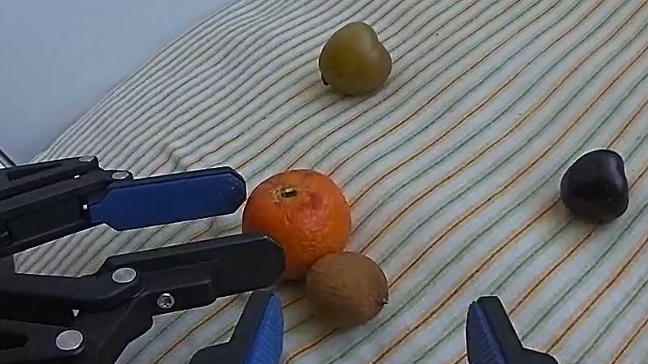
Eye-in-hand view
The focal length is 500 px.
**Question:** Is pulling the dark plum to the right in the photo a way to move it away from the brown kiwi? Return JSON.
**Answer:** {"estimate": "yes"}

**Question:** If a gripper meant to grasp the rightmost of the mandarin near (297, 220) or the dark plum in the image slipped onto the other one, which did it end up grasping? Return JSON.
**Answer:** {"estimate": "the mandarin"}

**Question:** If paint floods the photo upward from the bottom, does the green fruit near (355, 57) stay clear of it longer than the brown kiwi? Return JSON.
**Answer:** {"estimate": "yes"}

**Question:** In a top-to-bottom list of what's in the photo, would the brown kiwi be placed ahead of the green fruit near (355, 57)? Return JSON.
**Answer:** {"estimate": "no"}

